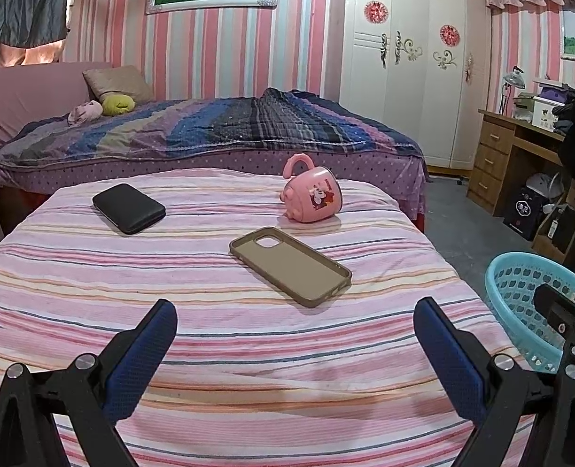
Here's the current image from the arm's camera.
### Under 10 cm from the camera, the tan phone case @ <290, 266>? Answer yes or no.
No.

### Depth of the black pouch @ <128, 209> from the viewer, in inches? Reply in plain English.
The black pouch @ <128, 209> lies at roughly 16.4 in from the camera.

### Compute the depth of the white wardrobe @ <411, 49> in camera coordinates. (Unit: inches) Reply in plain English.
The distance from the camera to the white wardrobe @ <411, 49> is 76.8 in.

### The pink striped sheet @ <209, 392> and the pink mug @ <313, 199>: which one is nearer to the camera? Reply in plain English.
Comparing the pink striped sheet @ <209, 392> and the pink mug @ <313, 199>, the smaller distance from the camera belongs to the pink striped sheet.

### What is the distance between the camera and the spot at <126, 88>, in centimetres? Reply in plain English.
The camera sees the spot at <126, 88> at a depth of 208.7 cm.

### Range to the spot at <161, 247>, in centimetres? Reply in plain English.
The spot at <161, 247> sits 36.2 cm from the camera.

